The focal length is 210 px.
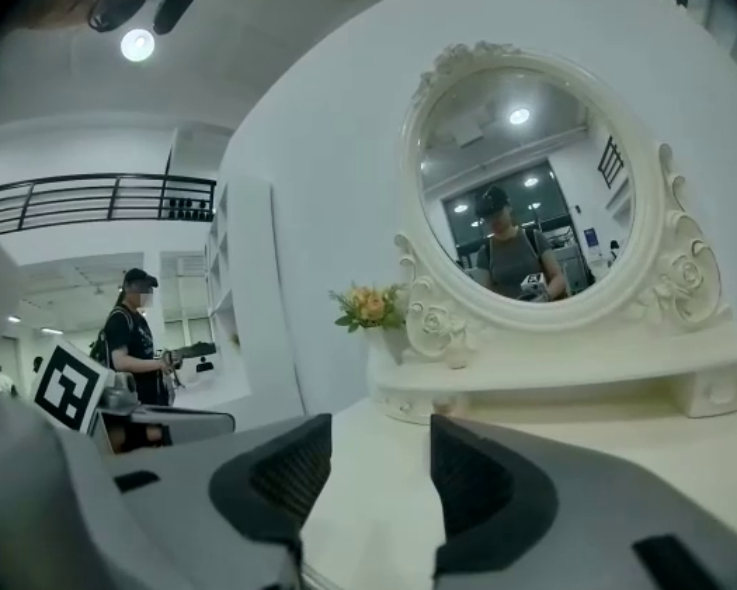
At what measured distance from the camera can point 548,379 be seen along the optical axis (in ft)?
0.722

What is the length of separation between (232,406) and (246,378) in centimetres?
14.1

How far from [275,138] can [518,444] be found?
1678 millimetres

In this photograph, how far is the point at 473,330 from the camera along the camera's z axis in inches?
15.70

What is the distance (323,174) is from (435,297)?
67.5 cm

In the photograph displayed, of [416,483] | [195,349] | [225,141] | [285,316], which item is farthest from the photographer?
[225,141]

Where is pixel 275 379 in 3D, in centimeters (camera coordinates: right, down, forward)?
(-45.1, 40.2, 92.9)

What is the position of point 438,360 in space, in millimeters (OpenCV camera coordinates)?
(158, 146, 445)

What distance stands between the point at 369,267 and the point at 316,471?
583mm

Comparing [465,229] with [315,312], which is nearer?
[465,229]

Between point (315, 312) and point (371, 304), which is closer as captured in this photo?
point (371, 304)

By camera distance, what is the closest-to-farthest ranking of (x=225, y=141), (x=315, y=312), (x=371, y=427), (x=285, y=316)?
(x=371, y=427) → (x=315, y=312) → (x=285, y=316) → (x=225, y=141)

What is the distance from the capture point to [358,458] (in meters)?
0.291

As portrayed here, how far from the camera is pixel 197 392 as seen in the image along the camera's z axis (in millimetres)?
1026

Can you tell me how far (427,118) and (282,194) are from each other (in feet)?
2.762

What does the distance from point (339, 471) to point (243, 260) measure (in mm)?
991

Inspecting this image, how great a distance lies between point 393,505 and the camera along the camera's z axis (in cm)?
18.1

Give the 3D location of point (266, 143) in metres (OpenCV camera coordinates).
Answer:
(-0.732, -1.086, 1.285)

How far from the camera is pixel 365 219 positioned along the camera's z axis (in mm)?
640

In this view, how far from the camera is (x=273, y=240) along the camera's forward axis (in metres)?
1.090

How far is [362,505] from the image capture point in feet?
0.625

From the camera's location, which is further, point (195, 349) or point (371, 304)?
point (195, 349)

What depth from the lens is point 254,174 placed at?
1397 millimetres
